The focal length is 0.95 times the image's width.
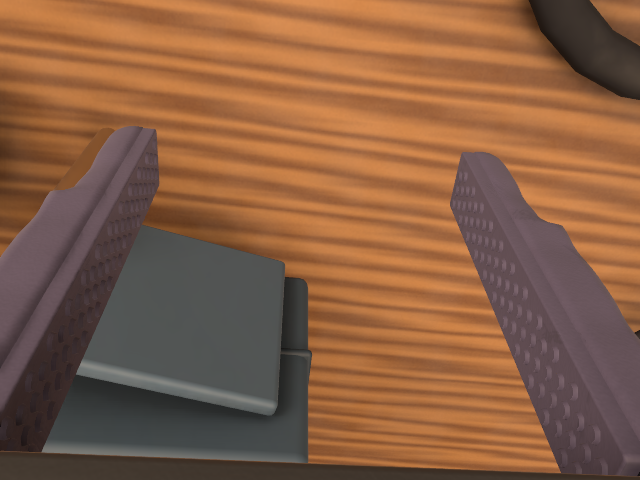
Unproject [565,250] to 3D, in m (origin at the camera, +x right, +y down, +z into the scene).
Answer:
(0.050, 0.002, 0.124)

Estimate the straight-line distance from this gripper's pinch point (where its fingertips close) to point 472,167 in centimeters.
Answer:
4.3

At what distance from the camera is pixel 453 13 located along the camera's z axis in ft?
1.537

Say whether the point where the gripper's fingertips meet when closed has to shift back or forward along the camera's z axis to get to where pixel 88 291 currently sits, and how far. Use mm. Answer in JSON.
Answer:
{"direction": "back", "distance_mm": 58}

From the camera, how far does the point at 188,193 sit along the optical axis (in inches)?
21.53

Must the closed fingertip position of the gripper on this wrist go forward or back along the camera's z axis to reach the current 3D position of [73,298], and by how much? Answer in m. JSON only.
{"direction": "back", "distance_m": 0.064}

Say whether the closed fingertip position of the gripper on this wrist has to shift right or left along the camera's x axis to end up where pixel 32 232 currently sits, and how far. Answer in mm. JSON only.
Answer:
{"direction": "left", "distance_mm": 50}

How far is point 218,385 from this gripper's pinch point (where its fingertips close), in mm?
217

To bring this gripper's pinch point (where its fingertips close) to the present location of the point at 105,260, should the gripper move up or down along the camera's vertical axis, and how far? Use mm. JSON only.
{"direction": "down", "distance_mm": 24}

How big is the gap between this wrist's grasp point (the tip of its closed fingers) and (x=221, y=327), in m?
0.244

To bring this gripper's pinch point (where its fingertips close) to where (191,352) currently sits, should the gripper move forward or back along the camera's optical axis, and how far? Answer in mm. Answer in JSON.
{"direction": "forward", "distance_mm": 197}

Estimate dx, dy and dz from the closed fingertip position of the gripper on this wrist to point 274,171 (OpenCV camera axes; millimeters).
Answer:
(-37, -41, 370)

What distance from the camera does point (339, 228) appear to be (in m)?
0.569

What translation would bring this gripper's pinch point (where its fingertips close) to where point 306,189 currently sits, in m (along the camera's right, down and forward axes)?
(-0.009, -0.026, 0.380)

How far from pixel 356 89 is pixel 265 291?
0.606 feet

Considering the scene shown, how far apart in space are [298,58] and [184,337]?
0.241 metres

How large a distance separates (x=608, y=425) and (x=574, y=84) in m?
0.472

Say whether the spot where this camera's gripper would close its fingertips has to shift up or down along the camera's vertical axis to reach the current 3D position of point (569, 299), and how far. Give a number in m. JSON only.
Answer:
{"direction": "down", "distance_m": 0.030}

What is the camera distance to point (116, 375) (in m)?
0.337

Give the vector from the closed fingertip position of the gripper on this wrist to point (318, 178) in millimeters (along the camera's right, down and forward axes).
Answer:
(2, -35, 374)
